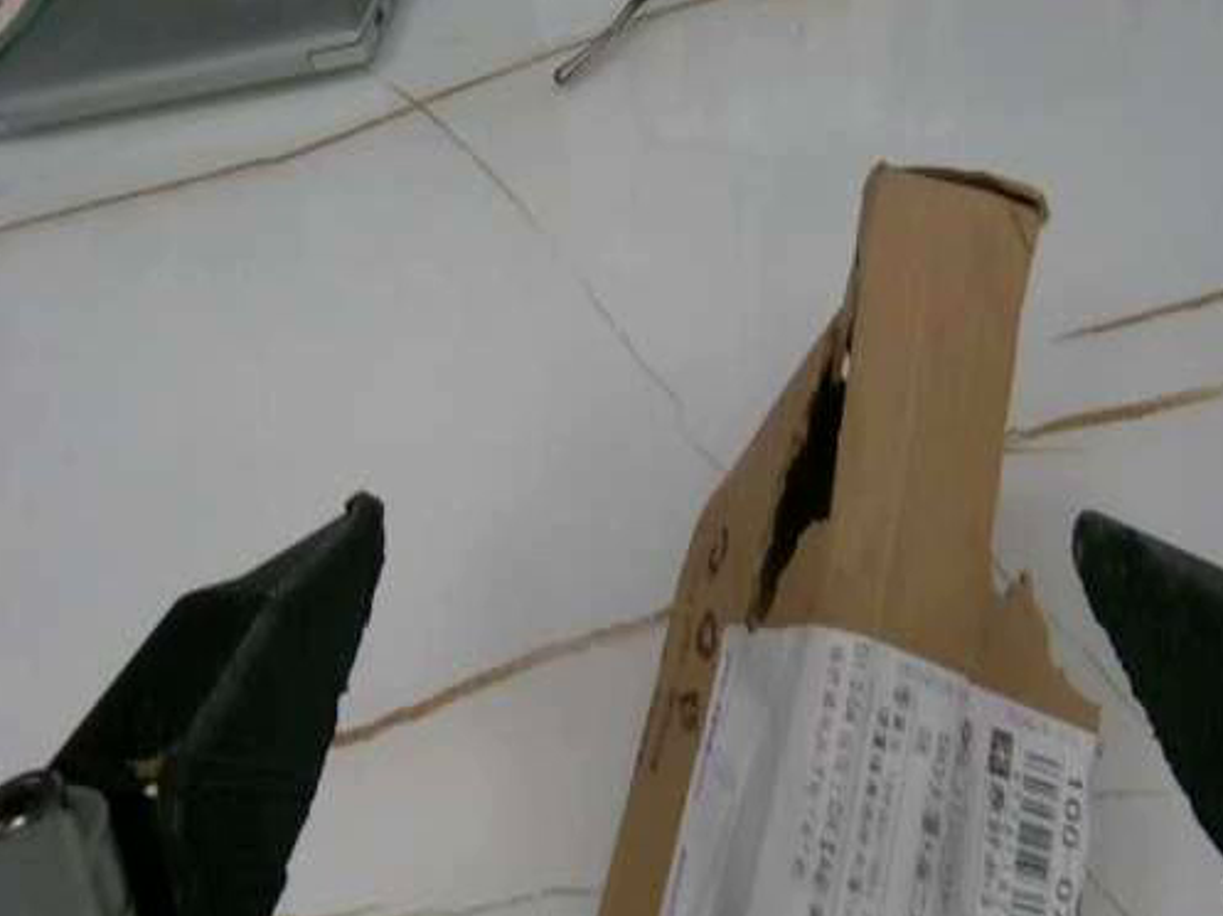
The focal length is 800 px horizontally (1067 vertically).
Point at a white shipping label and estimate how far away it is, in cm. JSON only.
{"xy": [882, 865], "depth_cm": 14.8}
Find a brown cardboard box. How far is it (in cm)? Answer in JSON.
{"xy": [850, 520], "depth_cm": 15.4}
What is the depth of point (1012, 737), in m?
0.166
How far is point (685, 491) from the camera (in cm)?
28.5
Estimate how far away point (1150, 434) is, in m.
0.256
